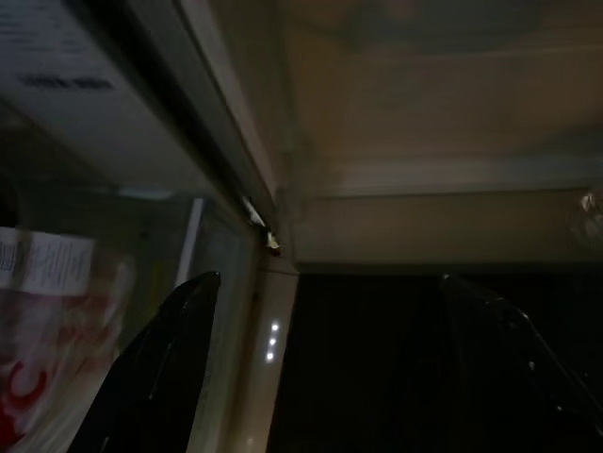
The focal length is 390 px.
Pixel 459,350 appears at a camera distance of 10cm.
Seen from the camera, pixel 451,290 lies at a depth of 10cm.
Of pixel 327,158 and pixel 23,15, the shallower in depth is pixel 23,15.
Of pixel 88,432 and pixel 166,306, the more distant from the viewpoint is pixel 166,306.
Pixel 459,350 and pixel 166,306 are 7cm apart.
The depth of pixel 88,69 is 22cm.
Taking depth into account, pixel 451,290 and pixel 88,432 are 9cm apart.
